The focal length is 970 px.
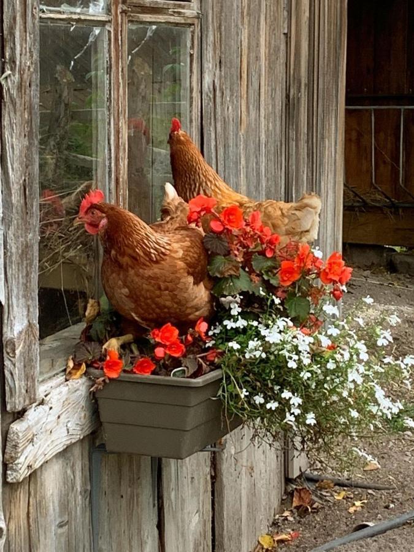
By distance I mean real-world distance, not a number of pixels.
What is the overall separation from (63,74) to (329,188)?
231 centimetres

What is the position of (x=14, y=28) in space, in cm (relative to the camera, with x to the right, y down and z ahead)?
(-48, -61, 239)

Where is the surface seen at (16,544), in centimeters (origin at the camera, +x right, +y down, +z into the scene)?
(-51, 72, 261)

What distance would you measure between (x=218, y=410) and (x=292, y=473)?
79.9 inches

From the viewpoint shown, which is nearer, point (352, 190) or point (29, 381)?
point (29, 381)

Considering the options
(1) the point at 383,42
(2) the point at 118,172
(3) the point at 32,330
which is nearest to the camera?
(3) the point at 32,330

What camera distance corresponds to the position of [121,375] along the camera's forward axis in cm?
282

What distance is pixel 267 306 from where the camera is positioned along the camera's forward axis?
3100 millimetres

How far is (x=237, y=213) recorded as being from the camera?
2984mm

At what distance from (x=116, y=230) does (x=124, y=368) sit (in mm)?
423

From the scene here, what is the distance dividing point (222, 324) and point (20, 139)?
3.08 ft

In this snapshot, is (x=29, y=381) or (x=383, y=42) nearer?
(x=29, y=381)

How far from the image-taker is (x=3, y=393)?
2516mm

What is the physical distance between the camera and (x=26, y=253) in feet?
8.29

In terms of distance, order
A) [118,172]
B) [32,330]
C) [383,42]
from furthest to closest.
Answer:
[383,42]
[118,172]
[32,330]

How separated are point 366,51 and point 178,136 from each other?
6.77 meters

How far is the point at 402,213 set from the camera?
9.52 meters

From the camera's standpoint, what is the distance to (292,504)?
15.9 feet

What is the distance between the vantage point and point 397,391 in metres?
5.99

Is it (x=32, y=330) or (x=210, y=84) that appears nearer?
(x=32, y=330)

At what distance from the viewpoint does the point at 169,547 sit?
3.59 m

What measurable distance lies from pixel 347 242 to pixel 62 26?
7101mm

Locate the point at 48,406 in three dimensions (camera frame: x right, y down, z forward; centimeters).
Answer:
(-44, 36, 268)
